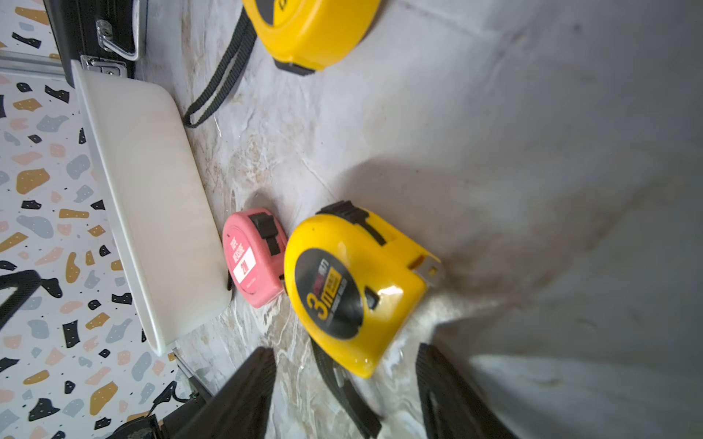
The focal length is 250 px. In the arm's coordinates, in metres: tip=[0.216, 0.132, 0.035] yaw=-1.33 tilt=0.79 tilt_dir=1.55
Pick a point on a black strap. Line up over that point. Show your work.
Black strap: pixel (342, 395)
Spot straight below the gripper: (347, 358)
Gap right in the picture ≈ -0.018 m
Gap up in the picture ≈ -0.045 m
Picture right, in the arm's axes = (cos(yaw), sin(yaw)) = (cos(-1.33), sin(-1.33)) = (0.238, -0.971)
Picture up, in the arm's axes = (-sin(yaw), cos(yaw)) = (0.971, 0.238)
Move = gap right * picture right + gap up * picture up = -0.018 * (0.238, -0.971) + (-0.045) * (0.971, 0.238) = (-0.048, 0.007) m
Target = tip + move = (0.216, 0.132) + (-0.048, 0.007) = (0.168, 0.139) m
Distance to move = sqrt((-0.048)^2 + 0.007^2) = 0.049 m
Already lined up (within 0.02 m)? 0.049 >= 0.02, so no
